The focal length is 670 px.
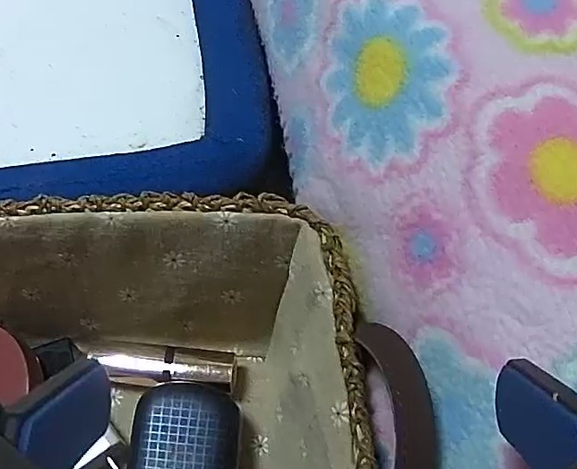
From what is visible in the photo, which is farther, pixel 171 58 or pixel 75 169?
pixel 171 58

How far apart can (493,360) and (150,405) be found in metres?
0.15

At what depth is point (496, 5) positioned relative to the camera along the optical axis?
24.0 cm

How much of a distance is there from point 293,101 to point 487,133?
0.351 ft

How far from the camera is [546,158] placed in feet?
0.67

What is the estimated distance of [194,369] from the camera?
30.4 cm

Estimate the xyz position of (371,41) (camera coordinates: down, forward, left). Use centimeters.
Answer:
(-7.5, 25.4, -3.2)

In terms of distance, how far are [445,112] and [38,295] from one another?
0.626 ft

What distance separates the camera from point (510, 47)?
0.749ft

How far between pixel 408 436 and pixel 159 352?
0.15m

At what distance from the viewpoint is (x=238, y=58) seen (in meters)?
0.33

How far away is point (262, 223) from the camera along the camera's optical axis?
0.833 ft

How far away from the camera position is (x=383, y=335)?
0.22m

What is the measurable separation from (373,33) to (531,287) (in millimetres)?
121

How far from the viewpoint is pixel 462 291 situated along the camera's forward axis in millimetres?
203

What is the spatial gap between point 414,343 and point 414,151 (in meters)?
0.07

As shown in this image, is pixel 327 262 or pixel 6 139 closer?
pixel 327 262

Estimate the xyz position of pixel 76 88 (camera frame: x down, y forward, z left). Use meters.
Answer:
(-0.075, 0.328, 0.110)

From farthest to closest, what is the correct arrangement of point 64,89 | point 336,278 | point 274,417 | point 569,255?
1. point 64,89
2. point 274,417
3. point 336,278
4. point 569,255

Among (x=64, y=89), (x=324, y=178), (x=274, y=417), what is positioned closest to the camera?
(x=324, y=178)

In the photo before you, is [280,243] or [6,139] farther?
[6,139]

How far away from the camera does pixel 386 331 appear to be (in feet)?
0.72

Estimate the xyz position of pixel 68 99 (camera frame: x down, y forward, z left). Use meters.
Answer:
(-0.068, 0.324, 0.112)
